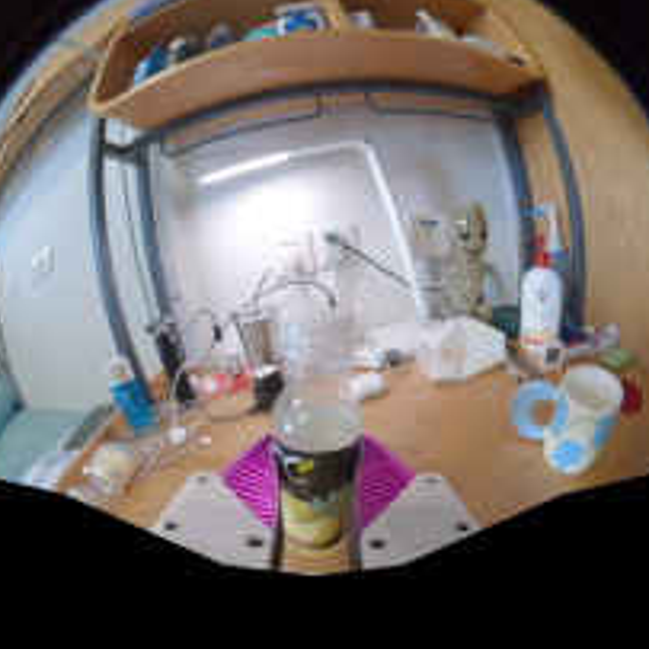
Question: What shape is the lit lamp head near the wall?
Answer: It is a long, thin, straight bar.

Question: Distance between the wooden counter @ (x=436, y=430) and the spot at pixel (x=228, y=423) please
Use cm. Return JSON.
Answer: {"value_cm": 28.5}

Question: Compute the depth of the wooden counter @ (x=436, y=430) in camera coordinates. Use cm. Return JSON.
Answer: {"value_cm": 29.3}

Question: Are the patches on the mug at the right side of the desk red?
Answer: No, the patches on that mug are light blue.

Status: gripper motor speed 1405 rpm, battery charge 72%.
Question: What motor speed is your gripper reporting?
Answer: My gripper motor is reporting a speed of 1405 rpm.

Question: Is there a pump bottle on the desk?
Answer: Yes, there is.

